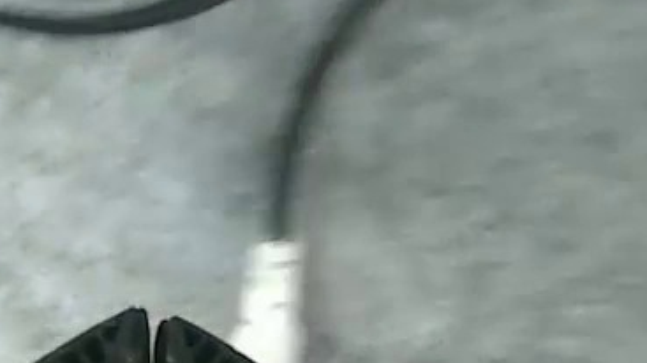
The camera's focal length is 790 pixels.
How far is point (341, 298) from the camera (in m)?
0.150
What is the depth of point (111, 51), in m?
0.131
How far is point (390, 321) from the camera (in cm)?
15.2
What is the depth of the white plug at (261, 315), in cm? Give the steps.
True span ~ 1.1 cm
Opposite edges: (240, 315), (298, 315)
Apparent span = 298 - 240 = 58 px
Depth = focal length * true span / apparent span = 790 * 1.1 / 58 = 15.0 cm
